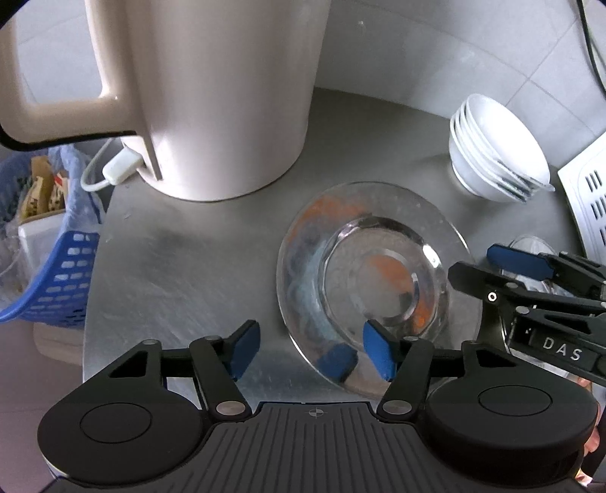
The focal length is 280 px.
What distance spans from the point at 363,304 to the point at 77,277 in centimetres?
34.1

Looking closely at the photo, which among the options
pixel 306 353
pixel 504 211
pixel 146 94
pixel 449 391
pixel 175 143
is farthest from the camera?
pixel 504 211

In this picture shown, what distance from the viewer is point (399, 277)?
19.3 cm

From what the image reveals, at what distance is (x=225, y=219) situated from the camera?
0.185 m

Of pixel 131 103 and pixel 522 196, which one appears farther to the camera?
pixel 522 196

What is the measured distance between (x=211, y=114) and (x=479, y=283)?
0.585 feet

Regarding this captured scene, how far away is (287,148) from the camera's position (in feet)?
0.615

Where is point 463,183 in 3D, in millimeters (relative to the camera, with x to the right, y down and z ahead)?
(149, -72, 244)

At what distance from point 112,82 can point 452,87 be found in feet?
1.024

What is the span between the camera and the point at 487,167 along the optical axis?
191mm

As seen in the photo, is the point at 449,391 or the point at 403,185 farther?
the point at 403,185

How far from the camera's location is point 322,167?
218 mm

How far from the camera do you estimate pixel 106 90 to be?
93 millimetres

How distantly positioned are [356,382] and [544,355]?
11.0 centimetres

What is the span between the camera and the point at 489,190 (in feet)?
0.678

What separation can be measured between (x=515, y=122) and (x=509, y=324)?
9.17 inches

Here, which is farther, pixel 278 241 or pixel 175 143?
pixel 278 241

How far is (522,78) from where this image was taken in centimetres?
20.4

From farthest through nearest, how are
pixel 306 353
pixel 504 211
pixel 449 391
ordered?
pixel 504 211 > pixel 306 353 > pixel 449 391

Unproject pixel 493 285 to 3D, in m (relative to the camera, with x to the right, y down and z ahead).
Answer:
(0.105, 0.017, 0.139)

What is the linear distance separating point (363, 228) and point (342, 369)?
97 mm

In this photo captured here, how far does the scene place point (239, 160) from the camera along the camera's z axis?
164mm

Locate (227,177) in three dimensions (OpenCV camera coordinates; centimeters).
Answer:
(-5.5, -5.1, 17.2)
